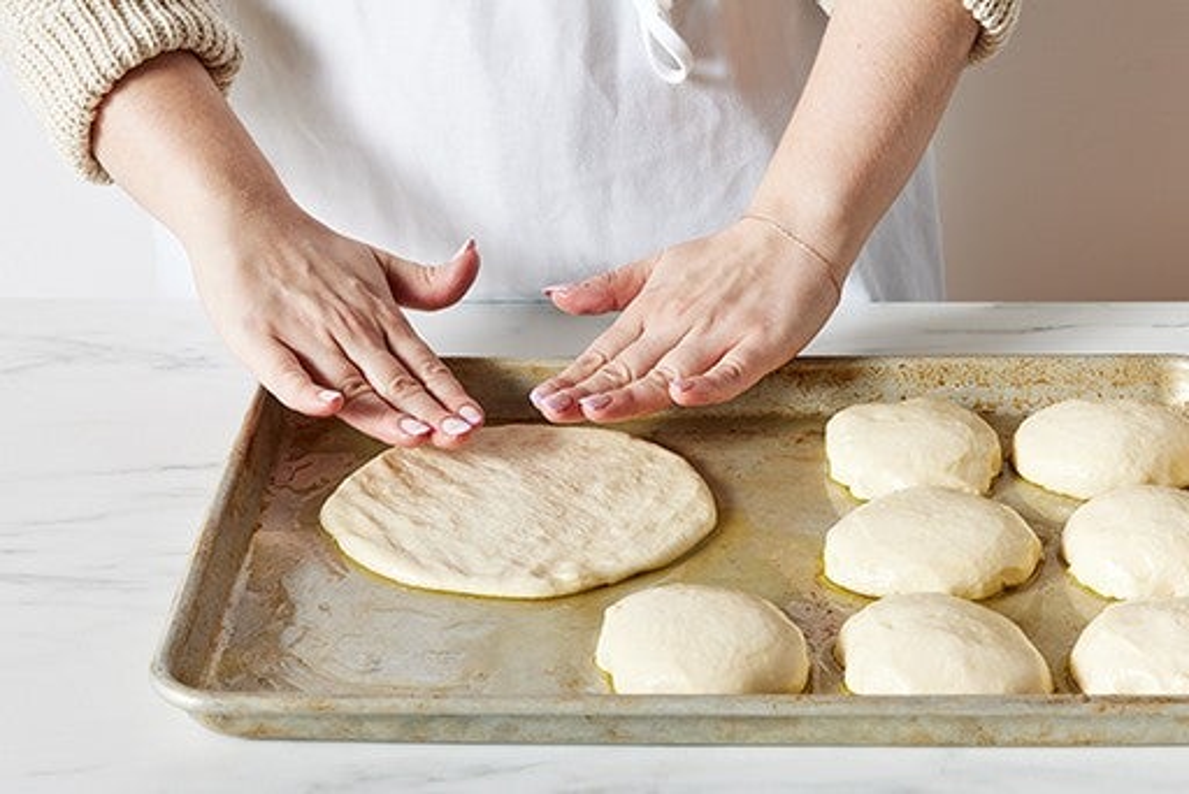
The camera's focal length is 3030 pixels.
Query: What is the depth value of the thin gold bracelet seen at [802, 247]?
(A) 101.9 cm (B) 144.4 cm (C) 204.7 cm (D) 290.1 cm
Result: (B)
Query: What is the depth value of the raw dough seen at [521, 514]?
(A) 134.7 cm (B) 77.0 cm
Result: (A)
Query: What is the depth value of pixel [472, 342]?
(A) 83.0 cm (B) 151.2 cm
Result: (B)
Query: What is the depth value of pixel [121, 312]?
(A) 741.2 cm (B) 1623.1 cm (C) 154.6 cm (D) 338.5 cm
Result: (C)
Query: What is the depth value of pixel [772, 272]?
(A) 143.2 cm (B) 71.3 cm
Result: (A)
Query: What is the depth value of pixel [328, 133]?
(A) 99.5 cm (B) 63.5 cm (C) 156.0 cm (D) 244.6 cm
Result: (C)
